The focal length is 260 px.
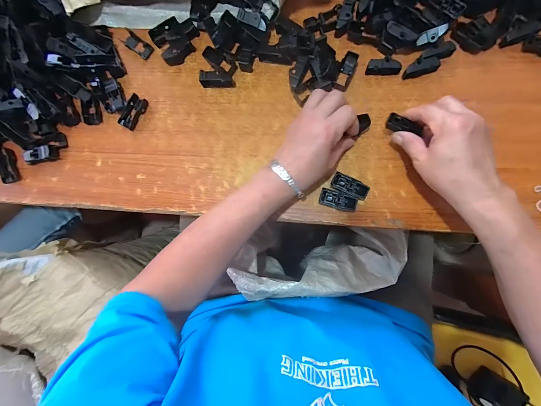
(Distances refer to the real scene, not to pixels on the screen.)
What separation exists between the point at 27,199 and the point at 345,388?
523 millimetres

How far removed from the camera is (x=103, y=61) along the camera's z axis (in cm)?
40.5

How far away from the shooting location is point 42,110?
39.9 centimetres

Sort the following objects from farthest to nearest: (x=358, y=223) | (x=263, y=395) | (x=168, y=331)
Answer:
(x=358, y=223) > (x=168, y=331) > (x=263, y=395)

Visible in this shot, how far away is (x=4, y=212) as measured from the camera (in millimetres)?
605

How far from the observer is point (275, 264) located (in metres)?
0.52

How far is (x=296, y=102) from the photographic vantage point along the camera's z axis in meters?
0.38

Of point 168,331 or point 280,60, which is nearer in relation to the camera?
point 168,331

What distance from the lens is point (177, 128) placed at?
404 millimetres

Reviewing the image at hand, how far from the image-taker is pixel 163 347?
0.23 m

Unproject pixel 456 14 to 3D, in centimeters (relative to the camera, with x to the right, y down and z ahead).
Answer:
(24.8, -25.2, 34.7)

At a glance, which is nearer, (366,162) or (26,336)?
(366,162)

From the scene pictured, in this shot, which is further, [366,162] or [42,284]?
[42,284]

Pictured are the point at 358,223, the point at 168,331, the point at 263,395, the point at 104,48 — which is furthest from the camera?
the point at 104,48

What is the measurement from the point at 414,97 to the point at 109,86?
46.2 centimetres

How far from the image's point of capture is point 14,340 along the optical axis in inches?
16.53

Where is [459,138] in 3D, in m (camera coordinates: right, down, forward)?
(0.192, -0.065, 0.264)

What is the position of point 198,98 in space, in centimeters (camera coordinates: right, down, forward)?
(-11.3, -16.4, 40.5)

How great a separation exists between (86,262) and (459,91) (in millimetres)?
666

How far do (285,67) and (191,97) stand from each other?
152mm

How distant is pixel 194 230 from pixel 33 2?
0.43 metres

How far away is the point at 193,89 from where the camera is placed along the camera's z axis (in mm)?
409

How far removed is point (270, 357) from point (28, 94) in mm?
501
